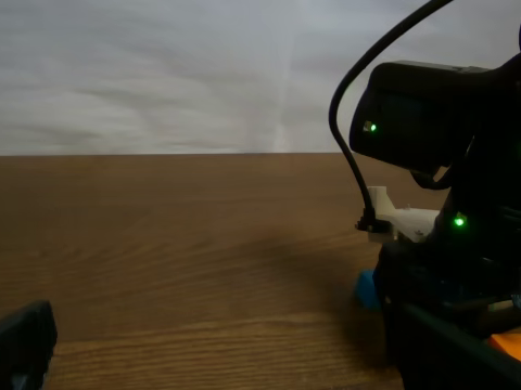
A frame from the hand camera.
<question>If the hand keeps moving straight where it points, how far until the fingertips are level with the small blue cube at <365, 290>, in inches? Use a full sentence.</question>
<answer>The fingertips would draw level with the small blue cube at <365, 290> after a forward move of 8.1 inches.</answer>
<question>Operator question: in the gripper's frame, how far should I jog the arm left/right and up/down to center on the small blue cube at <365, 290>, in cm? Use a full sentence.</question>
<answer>In the gripper's own frame, pointing the fingers straight at the small blue cube at <365, 290> calls for a shift of 14.0 centimetres right and 16.7 centimetres down.</answer>
